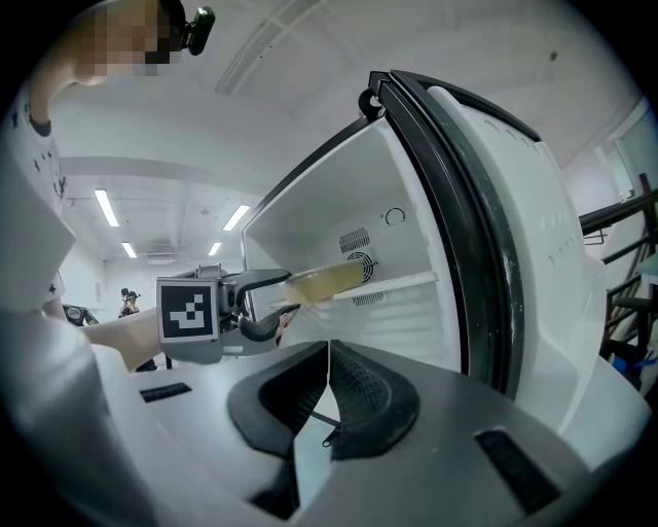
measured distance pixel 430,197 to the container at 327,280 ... 176 millimetres
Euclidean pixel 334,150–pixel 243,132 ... 1947 millimetres
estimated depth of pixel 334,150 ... 180 millimetres
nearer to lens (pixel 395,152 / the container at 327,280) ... Pixel 395,152
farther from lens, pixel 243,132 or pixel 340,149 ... Pixel 243,132
